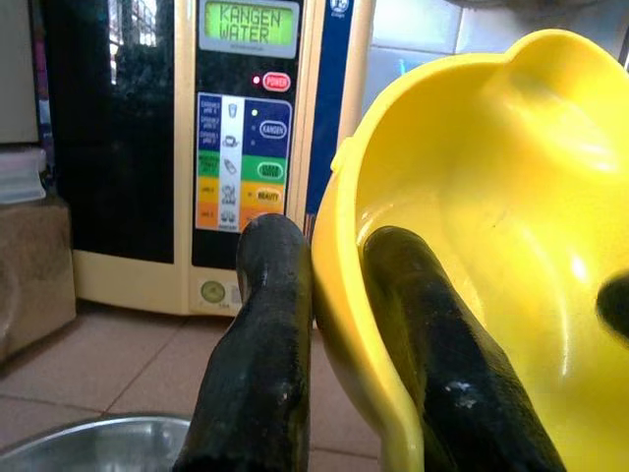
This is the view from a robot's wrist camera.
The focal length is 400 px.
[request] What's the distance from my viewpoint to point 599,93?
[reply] 5.2 inches
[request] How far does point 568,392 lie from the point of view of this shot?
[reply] 5.0 inches
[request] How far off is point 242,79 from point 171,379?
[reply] 8.8 inches
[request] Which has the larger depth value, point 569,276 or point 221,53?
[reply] point 221,53
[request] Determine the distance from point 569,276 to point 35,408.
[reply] 11.8 inches
